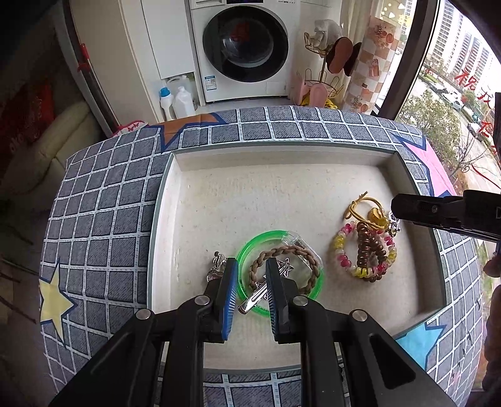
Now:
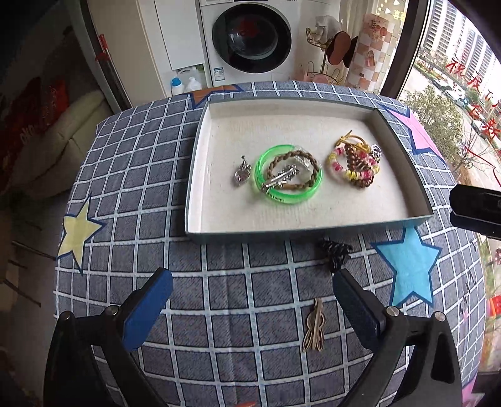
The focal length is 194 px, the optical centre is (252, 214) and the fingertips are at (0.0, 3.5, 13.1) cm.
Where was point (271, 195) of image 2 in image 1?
[254, 312]
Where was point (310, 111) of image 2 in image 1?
[312, 157]
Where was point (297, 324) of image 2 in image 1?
out of view
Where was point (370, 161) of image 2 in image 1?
[386, 241]
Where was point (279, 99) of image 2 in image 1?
[271, 143]
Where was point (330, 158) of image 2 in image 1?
[335, 244]
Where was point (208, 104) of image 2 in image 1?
[177, 150]
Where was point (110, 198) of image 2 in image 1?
[76, 273]
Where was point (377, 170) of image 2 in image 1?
[393, 257]
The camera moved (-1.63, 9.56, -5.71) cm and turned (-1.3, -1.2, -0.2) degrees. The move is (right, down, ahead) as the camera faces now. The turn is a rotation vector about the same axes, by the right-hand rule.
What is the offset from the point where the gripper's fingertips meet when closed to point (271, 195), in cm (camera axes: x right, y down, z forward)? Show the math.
Match in image 1: (254, 312)
Lens distortion: small
Without the rotation = (254, 312) rotated by (1.3, 1.2, 0.2) degrees = (258, 307)
Parallax in y = 307 - 195 = 112 px
Pixels from centre = 307 - 214 = 93 px
Depth = (focal length · move down - pixels from centre · move ahead) / parallax = (194 · 9.56 - 93 · (-5.71)) / 112 = (1854.64 - (-531.03)) / 112 = 2385.67 / 112 = 21.3 cm
Right of the camera = (x - centre x) · depth / focal length = (271 - 252) · 21.3 / 194 = 2.1 cm
Down from the camera = (y - centre y) · depth / focal length = (195 - 214) · 21.3 / 194 = -2.1 cm
Offset = (right, down, depth) - fingertips = (2.1, -2.1, 21.3) - (0.0, 3.5, 13.1) = (2.1, -5.6, 8.2) cm
Between the fingers? no
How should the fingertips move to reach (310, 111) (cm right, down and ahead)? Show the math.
Match in image 1: (312, 157)
Lens distortion: too large to triangulate
Depth by eye ≈ 27.1 cm
Right of the camera ≈ 9.3 cm
Down from the camera ≈ -16.6 cm
Offset = (right, down, depth) - fingertips = (9.3, -16.6, 27.1) - (0.0, 3.5, 13.1) = (9.3, -20.1, 14.0) cm
Between the fingers? no
